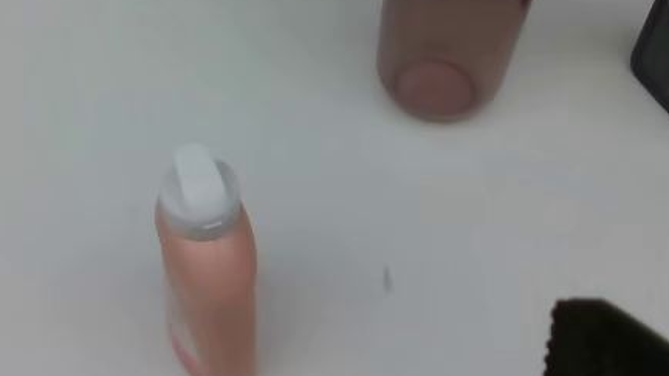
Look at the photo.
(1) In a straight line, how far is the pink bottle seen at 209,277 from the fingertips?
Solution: 7.8 inches
